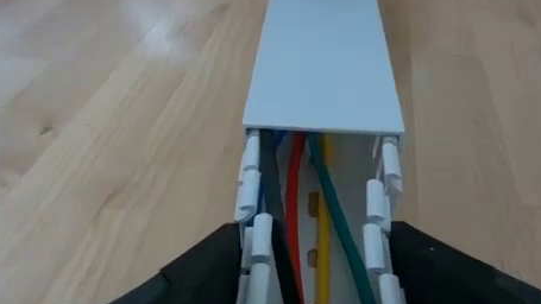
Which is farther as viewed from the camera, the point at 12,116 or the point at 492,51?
the point at 492,51

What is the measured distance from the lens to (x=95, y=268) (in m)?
0.138

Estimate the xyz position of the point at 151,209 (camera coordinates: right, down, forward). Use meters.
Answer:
(-0.048, 0.023, 0.156)

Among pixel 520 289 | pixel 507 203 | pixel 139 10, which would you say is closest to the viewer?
pixel 520 289

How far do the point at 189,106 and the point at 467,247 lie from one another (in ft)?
0.475

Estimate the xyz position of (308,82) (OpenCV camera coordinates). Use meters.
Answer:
(0.013, -0.023, 0.130)

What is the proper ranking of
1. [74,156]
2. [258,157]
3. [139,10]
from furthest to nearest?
[139,10]
[74,156]
[258,157]

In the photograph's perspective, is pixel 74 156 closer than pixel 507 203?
No

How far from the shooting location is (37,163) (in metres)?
0.176

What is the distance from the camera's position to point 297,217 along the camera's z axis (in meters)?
0.142

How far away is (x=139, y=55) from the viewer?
9.40 inches

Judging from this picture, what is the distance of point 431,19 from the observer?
26.7cm

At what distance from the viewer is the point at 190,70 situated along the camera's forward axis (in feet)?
0.742

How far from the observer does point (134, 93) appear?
21.2 centimetres

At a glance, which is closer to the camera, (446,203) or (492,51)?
(446,203)

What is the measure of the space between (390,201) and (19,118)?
0.618 feet

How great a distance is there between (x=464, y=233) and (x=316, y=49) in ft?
0.296

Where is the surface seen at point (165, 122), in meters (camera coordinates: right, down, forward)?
(-0.052, -0.014, 0.194)

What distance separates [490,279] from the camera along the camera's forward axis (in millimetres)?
69

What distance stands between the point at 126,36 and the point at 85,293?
0.178 meters

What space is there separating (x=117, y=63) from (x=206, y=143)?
92 mm

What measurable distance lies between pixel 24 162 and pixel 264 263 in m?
0.140

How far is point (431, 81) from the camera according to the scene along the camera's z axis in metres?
0.215
